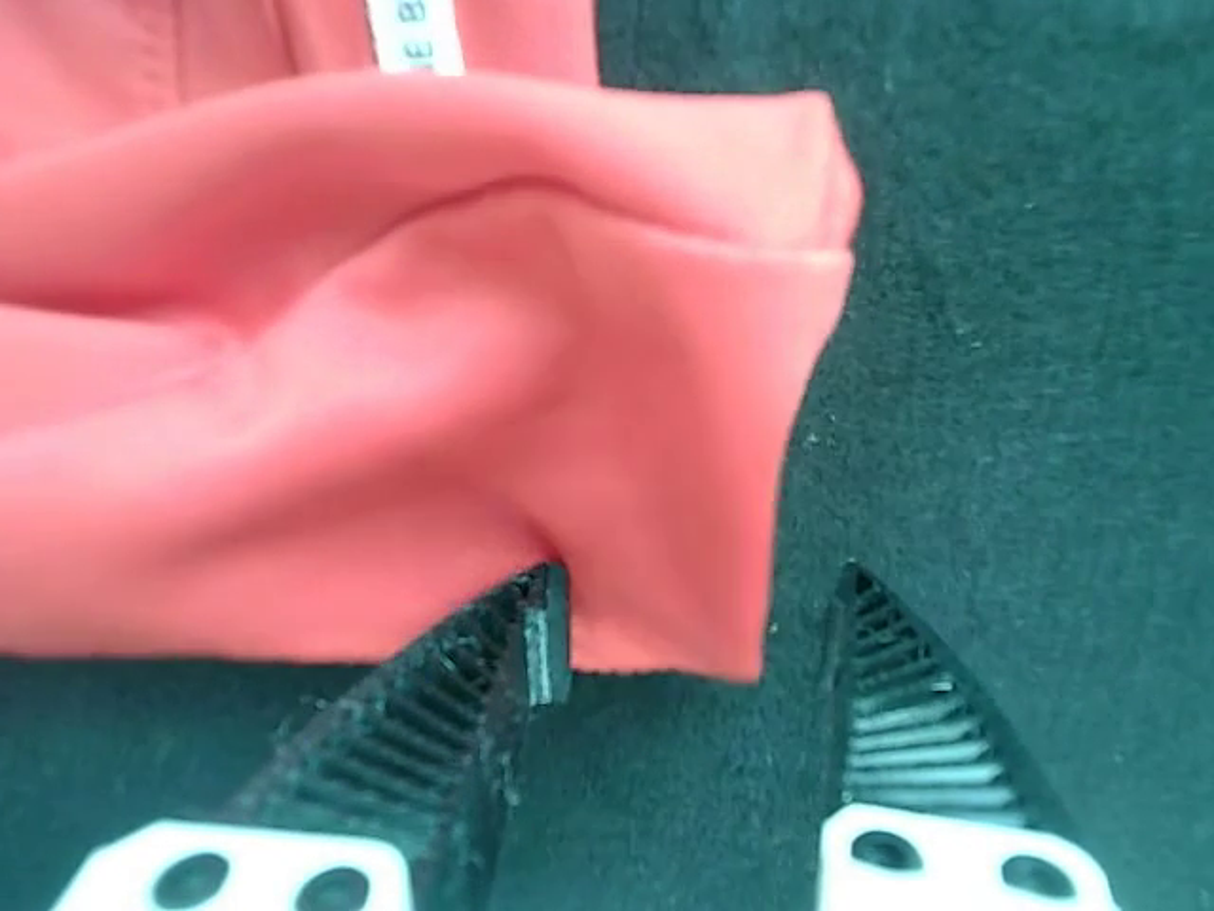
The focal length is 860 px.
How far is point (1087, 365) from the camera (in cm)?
13.5
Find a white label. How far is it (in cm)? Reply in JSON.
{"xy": [420, 35], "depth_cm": 11.3}
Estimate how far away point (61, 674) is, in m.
0.154
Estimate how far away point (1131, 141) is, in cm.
12.5
